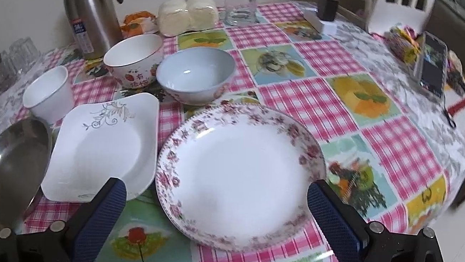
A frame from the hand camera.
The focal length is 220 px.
Given the location of the square white plate at (103,140), what camera-frame translation (left/right, up/down, forward/back) would bring the floral plate at (235,172) to it? (Unit: meters) Use signs: + is right and down and forward. Format: JSON
Answer:
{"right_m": -0.183, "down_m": -0.028, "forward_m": 0.047}
Which side of the image would the white bowl at (196,76) move toward on its way to the square white plate at (103,140), the left or the right? Format: JSON
Answer:
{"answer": "left"}
Is the white bowl at (196,76) narrow enough to fit in the gripper, which opens to 0.16 m? Format: JSON
Answer:
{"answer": true}
Should the floral plate at (235,172) go down or up in the frame in order to reach the white bowl at (196,76)? Format: JSON
Answer:
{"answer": "up"}
